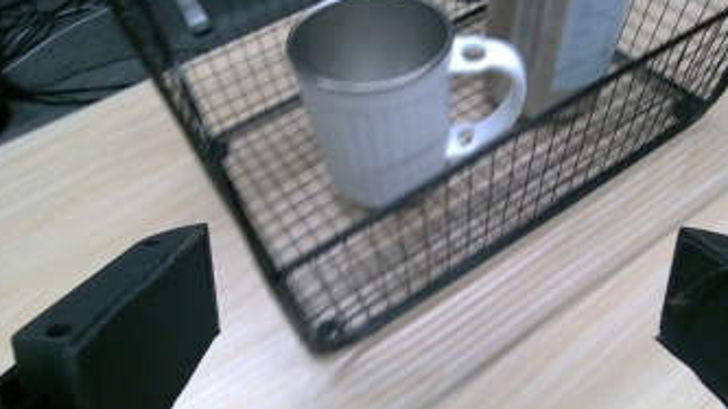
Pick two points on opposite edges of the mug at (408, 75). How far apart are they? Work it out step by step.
Actual size ≈ 10.0 cm
Edges: (313, 123), (485, 37)
Apparent size = sqrt((485 - 313)^2 + (123 - 37)^2) = 192 px
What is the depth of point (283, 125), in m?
0.37
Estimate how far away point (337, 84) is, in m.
0.22
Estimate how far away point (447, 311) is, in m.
0.27
